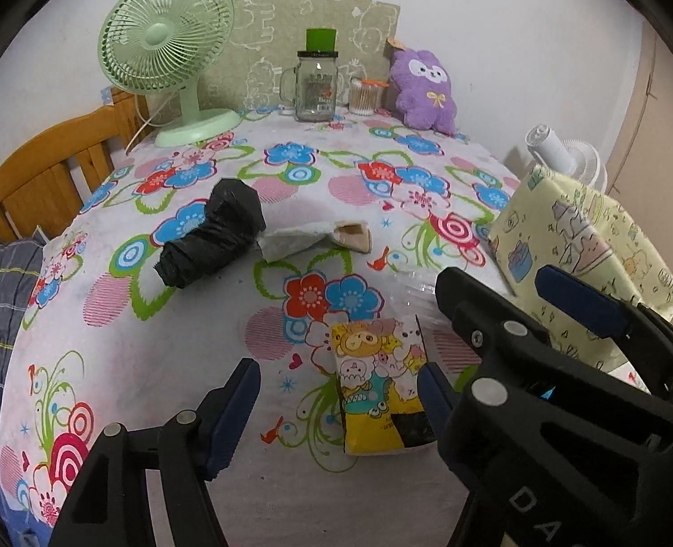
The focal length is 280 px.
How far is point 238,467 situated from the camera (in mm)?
110

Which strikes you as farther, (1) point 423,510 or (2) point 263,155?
(2) point 263,155

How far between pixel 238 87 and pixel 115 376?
1.924 feet

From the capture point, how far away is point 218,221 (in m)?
0.192

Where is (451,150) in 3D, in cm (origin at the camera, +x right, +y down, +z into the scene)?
(19.9, -21.6, 41.5)

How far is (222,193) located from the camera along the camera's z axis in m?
0.194

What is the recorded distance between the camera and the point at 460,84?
0.527 metres

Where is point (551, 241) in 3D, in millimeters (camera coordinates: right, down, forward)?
(154, -25, 152)

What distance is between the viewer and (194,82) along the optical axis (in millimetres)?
347

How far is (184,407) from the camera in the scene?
127mm

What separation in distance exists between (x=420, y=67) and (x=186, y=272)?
1.862ft

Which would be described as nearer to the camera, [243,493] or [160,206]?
[243,493]

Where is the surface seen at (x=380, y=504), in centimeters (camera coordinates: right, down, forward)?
(2.3, 11.6, 10.2)

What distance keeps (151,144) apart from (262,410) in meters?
0.523

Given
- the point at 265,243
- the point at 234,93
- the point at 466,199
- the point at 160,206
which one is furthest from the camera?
the point at 234,93

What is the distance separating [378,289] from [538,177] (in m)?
0.157

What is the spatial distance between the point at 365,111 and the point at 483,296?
0.550 m

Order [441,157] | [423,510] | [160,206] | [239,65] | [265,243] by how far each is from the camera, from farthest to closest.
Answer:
1. [239,65]
2. [441,157]
3. [160,206]
4. [265,243]
5. [423,510]

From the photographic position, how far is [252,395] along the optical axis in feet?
0.280

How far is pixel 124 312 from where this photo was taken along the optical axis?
0.539 feet

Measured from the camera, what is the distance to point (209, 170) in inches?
12.13

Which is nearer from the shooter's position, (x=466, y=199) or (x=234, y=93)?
(x=466, y=199)

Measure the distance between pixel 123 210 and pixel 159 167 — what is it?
0.108 meters
